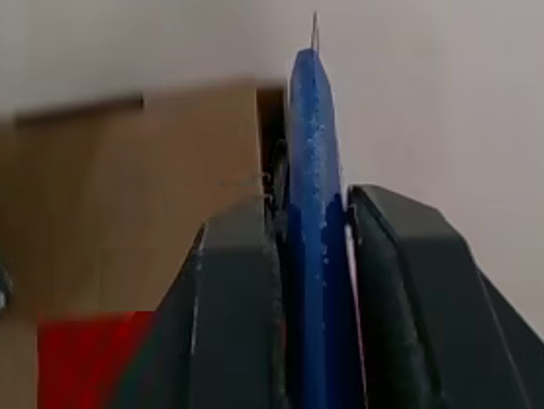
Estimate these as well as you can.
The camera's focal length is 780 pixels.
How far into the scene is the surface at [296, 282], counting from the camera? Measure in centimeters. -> About 8.3 cm
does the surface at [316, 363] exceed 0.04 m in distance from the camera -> Yes
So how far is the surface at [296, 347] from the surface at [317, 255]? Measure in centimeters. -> About 1.3 cm
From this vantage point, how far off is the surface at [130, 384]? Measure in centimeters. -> About 6.6 cm
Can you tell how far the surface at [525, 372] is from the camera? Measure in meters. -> About 0.065 m
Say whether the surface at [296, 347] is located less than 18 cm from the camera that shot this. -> Yes
